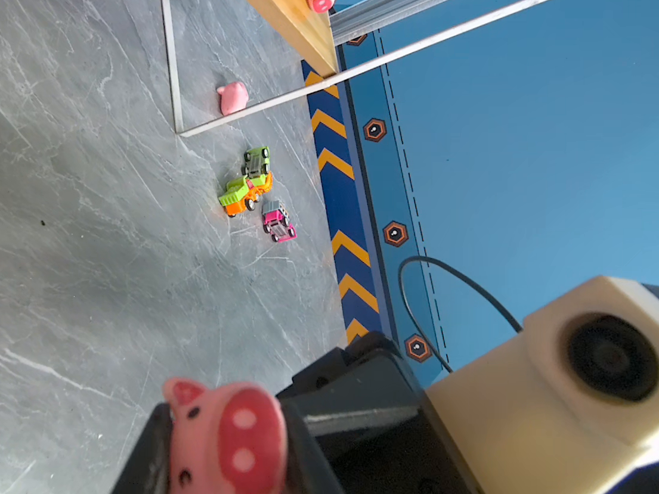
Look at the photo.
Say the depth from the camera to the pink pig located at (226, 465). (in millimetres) approximately 71 mm
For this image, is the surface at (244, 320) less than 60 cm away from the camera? yes
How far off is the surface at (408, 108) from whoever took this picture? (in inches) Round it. approximately 32 in
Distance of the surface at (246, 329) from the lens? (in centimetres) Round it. approximately 44 cm
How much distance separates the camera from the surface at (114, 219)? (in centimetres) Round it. approximately 27 cm
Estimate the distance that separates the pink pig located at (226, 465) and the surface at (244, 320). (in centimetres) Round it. approximately 38 cm
